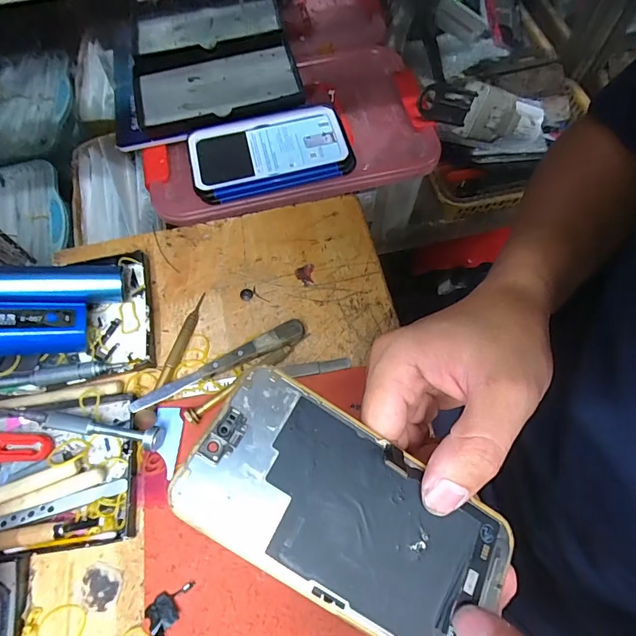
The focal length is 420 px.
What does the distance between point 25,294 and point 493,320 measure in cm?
31.7

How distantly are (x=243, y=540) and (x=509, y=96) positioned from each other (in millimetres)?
515

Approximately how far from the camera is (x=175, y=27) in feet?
1.608

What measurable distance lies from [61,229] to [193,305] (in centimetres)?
27.0

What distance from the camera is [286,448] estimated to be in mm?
177

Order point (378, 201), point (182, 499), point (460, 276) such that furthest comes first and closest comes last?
point (460, 276)
point (378, 201)
point (182, 499)

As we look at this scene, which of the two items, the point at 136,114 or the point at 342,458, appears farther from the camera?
the point at 136,114

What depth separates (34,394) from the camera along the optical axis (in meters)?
0.313

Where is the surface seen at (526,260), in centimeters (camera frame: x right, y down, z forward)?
(11.8, -3.2, 23.9)

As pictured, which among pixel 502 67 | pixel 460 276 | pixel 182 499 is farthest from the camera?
pixel 460 276

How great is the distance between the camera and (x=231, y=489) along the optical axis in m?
0.164

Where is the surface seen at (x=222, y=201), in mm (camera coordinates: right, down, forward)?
(-95, -116, 422)

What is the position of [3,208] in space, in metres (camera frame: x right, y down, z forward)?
(-0.379, -0.133, 0.508)

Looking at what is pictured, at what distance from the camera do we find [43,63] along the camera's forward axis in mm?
596

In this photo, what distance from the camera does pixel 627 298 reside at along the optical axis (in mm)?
269

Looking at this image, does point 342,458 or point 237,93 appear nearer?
point 342,458

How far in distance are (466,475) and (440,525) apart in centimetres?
2.7

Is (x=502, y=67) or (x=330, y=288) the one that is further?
(x=502, y=67)

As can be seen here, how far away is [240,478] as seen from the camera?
0.547ft

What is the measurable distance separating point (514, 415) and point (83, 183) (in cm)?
52.5

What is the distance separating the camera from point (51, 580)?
0.274m

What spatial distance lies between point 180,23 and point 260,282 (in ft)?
1.161

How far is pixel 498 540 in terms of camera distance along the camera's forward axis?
19.0 cm
